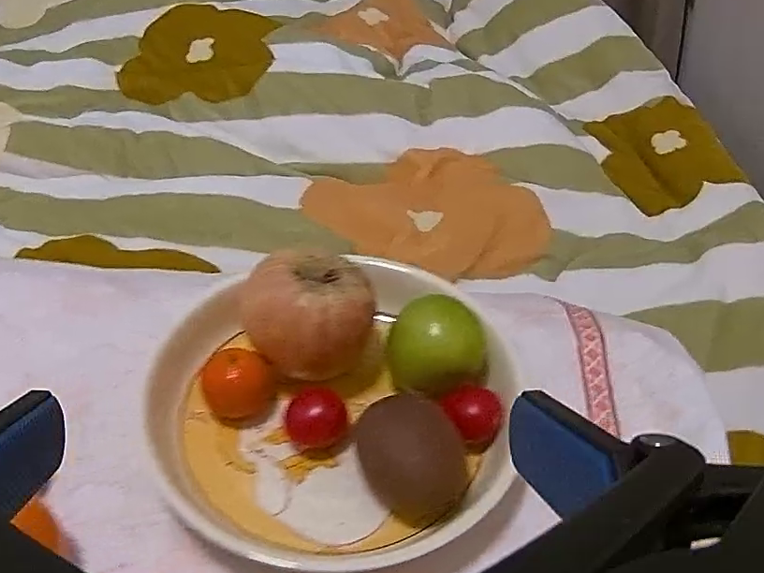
> distance from the brown kiwi seen at <409, 458> to the small mandarin seen at <239, 383>?
A. 9.7 cm
B. 6.6 cm
C. 14.3 cm
D. 4.4 cm
A
> From the camera's point of view, which is nearer: the striped floral quilt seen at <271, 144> or the green apple seen at <435, 345>?
A. the green apple
B. the striped floral quilt
A
> Give me the width of the large reddish apple seen at <309, 317>, please.
A. 14.5 cm
B. 6.8 cm
B
> would the small mandarin be more than 1.7 cm across
A. No
B. Yes
B
> Depth-wise, which is further back, the brown kiwi or the small mandarin?
A. the small mandarin
B. the brown kiwi
A
